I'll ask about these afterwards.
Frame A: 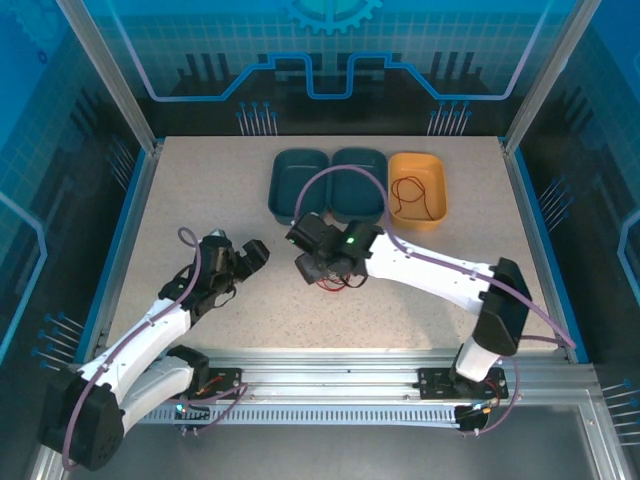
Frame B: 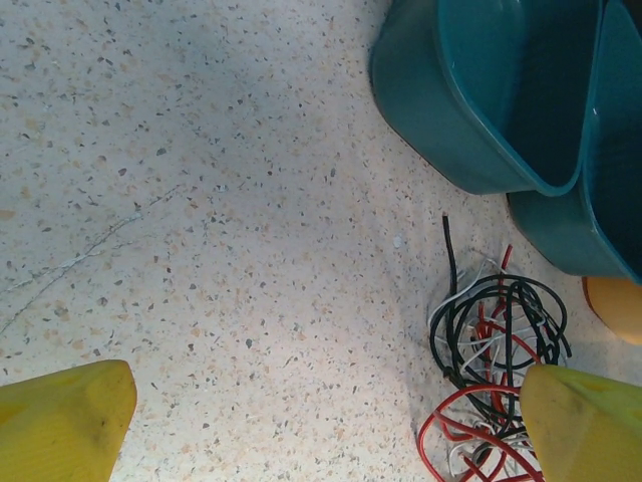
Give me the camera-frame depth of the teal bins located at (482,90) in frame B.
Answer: ~321 millimetres
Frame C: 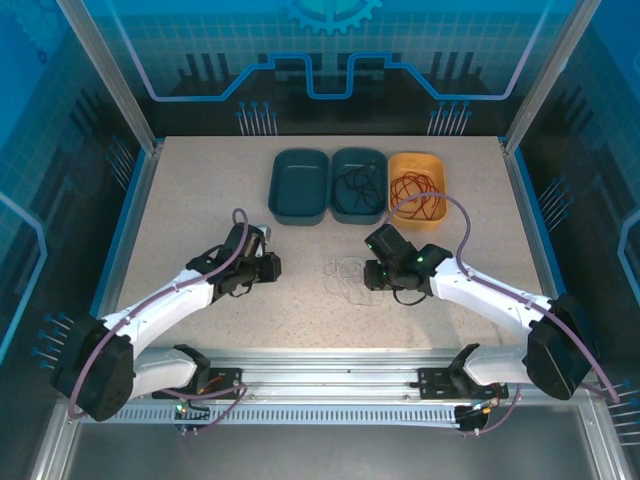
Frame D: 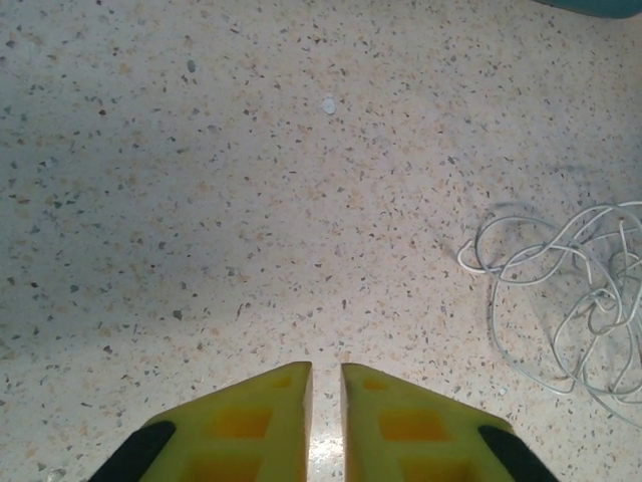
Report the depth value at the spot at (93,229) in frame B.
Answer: ~154 millimetres
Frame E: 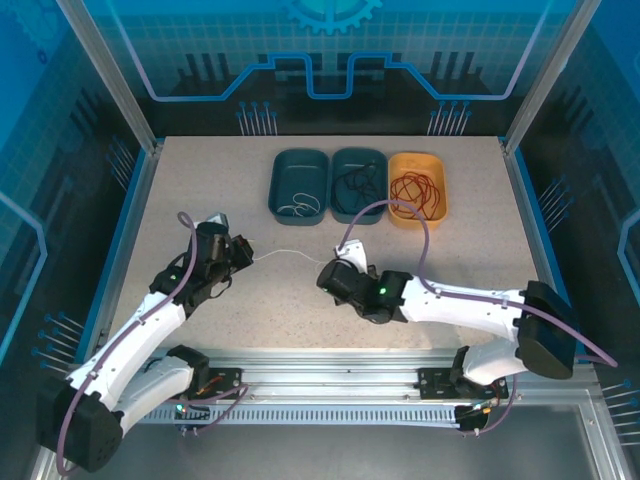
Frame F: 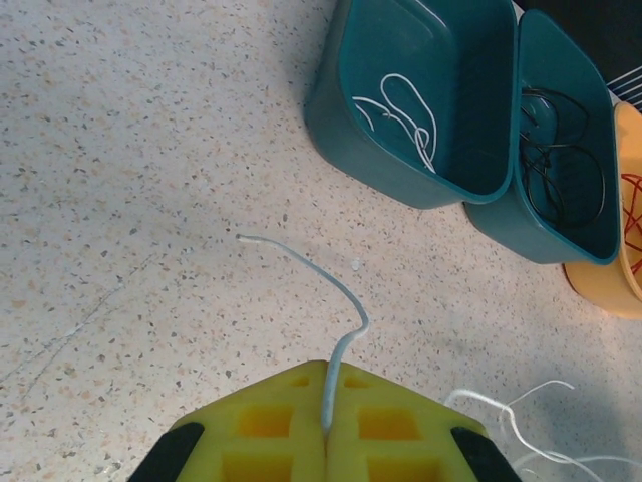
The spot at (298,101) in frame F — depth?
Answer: ~293 millimetres
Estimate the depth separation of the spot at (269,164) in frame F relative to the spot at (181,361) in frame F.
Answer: ~54 millimetres
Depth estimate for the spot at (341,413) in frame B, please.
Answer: ~215 millimetres
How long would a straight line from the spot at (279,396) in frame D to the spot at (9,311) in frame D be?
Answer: ~124 millimetres
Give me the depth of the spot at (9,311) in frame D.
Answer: ~139 millimetres
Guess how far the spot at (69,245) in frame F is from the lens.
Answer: ~199 millimetres
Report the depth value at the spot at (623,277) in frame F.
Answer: ~370 millimetres
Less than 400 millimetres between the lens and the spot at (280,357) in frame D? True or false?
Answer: True
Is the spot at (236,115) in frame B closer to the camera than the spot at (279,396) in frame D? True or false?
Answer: False
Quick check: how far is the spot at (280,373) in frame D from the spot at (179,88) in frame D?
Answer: ~133 millimetres
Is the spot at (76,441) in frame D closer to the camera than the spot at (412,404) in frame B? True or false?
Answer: True
